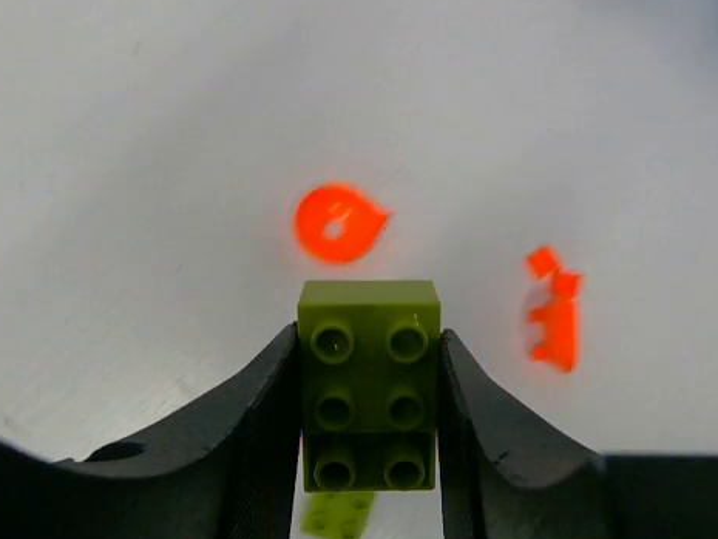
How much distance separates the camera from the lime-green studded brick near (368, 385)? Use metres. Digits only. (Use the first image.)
0.136
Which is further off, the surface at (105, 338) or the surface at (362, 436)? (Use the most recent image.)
surface at (105, 338)
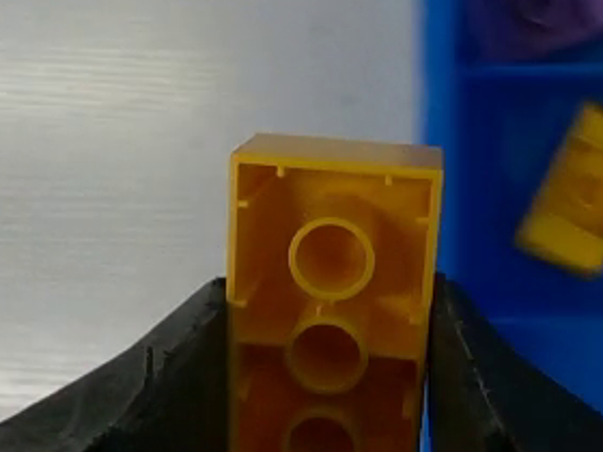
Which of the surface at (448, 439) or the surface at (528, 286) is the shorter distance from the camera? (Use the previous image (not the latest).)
surface at (448, 439)
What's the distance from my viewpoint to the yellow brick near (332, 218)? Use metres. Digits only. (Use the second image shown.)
0.123
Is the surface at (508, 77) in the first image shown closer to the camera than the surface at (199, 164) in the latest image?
no
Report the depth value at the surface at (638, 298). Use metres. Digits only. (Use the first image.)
0.392
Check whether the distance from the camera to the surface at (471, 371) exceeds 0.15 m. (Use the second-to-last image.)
no
